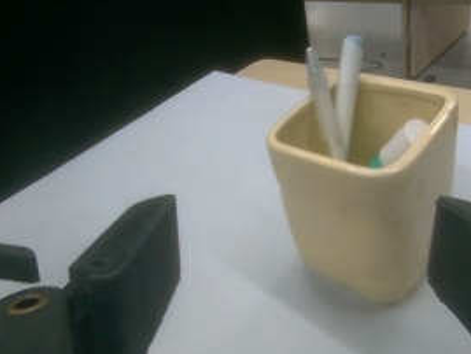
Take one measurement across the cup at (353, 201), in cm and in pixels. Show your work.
Real size ≈ 12.9 cm
Endpoints: (341, 282), (373, 76)
Size in pixels = sqrt((373 - 341)^2 + (282 - 76)^2) = 208 px
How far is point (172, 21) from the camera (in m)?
1.004
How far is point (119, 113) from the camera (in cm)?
92.6
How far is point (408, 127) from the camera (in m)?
0.210
